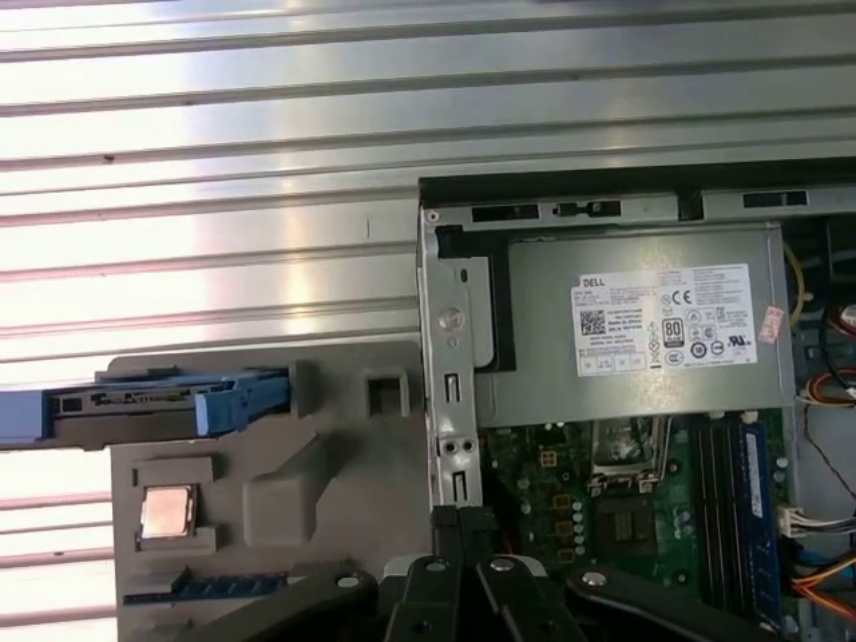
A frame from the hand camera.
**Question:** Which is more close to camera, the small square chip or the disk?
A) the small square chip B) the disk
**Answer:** B)

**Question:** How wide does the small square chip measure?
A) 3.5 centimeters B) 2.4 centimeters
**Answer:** A)

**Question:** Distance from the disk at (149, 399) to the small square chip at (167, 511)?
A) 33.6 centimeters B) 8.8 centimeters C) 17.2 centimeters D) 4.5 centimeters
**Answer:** C)

